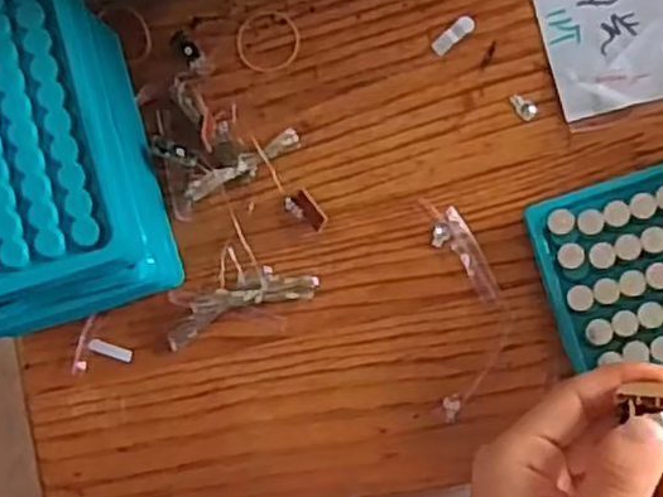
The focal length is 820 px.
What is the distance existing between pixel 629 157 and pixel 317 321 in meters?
0.16

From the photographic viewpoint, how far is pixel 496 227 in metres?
0.38

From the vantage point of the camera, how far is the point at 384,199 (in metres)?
0.39

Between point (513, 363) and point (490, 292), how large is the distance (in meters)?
0.04

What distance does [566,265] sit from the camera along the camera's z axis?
1.170ft

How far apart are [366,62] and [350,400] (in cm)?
16.1

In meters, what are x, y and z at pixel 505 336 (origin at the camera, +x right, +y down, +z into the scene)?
(0.080, 0.041, 0.373)

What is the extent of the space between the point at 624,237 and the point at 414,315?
99 mm

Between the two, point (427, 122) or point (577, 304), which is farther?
point (427, 122)

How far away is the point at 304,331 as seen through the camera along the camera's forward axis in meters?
0.39

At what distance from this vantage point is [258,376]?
1.289 ft

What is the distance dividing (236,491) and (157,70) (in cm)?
20.9

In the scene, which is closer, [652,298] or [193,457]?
[652,298]

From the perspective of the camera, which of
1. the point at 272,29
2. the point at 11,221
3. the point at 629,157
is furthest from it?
the point at 272,29

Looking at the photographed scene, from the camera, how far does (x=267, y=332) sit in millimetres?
394

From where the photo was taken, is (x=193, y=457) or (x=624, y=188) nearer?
(x=624, y=188)

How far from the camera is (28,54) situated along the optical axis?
1.120ft

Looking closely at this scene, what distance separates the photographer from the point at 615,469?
0.826 ft

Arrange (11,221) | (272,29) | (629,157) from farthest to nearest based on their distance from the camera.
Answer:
(272,29) → (629,157) → (11,221)

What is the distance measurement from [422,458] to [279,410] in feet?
0.23

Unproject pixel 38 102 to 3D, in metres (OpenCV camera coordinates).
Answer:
(-0.116, -0.057, 0.339)

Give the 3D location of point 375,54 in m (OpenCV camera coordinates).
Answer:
(0.022, -0.092, 0.401)

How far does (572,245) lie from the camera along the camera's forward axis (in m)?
0.36
